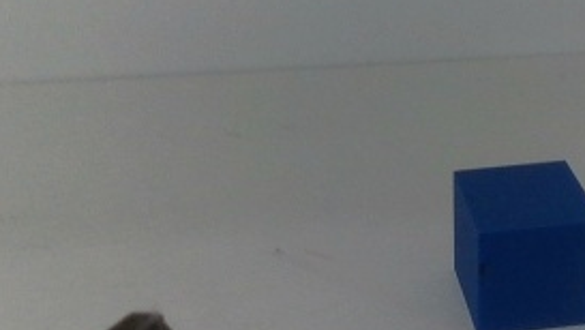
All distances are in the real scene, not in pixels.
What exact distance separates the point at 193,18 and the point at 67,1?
7.9cm

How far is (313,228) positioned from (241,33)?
214 mm

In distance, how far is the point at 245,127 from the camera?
0.589 m

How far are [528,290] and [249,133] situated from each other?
23.8 centimetres

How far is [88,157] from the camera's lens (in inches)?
22.25

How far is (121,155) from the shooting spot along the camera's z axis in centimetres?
56.5

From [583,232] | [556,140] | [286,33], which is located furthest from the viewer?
[286,33]

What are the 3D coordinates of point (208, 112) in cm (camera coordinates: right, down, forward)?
(-5.1, -3.3, 61.0)

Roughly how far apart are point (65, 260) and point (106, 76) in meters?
0.222

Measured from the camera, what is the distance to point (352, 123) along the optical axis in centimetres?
58.2

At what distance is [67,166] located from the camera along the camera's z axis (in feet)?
1.834

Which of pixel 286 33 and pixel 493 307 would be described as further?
pixel 286 33

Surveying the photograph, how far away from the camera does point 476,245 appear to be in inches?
14.88

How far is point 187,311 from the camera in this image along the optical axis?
432mm

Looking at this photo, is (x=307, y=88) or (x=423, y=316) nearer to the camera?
(x=423, y=316)

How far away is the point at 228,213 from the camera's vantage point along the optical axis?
19.81 inches

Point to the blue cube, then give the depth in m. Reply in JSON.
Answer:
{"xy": [528, 249], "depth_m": 0.375}

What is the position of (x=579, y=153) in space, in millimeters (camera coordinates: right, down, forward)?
(161, -6, 530)
